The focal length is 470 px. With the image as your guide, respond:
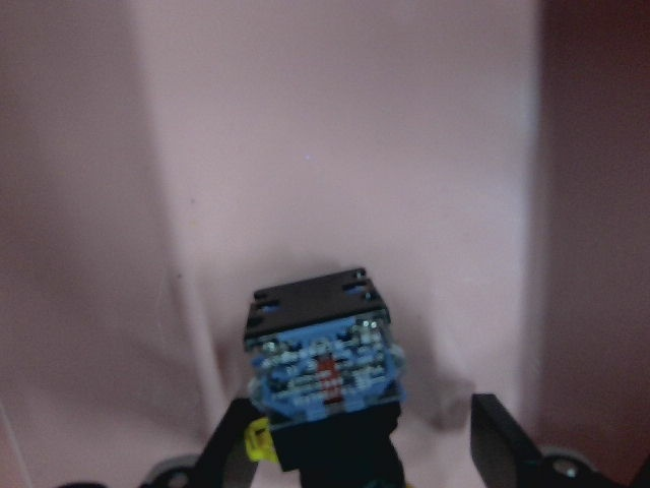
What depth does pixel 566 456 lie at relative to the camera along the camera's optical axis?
0.349 feet

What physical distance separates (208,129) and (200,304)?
4.7 cm

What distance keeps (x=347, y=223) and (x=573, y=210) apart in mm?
63

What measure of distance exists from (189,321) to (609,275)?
123 millimetres

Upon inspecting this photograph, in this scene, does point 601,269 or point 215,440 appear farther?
point 601,269

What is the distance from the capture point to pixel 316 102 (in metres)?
0.116

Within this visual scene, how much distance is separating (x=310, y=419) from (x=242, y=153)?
0.216 ft

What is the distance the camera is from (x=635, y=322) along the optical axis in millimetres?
145

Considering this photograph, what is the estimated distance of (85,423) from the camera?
138 millimetres

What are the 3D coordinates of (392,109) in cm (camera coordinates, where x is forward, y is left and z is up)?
(11.8, -1.7, 3.4)

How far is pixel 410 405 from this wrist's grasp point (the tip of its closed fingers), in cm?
2.1

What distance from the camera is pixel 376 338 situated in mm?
105

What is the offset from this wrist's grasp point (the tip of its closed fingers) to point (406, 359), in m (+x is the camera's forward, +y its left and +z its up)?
(-0.018, -0.012, 0.023)

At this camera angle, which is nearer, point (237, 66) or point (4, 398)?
point (237, 66)

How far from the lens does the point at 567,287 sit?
139 millimetres

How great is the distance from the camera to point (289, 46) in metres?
0.111

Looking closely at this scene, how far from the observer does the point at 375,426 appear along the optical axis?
110 mm

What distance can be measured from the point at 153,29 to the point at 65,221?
0.052 m

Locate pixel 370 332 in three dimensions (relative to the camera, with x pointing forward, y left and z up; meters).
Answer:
(0.105, -0.010, -0.019)

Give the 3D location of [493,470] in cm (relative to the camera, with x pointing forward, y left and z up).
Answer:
(11.6, -4.1, -5.5)

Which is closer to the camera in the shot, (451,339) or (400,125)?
(400,125)

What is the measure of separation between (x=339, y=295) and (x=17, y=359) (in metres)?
0.092

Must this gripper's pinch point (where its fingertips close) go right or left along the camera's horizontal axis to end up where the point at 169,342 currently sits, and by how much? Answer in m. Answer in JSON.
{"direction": "left", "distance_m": 0.057}

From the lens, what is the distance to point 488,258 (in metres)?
0.134
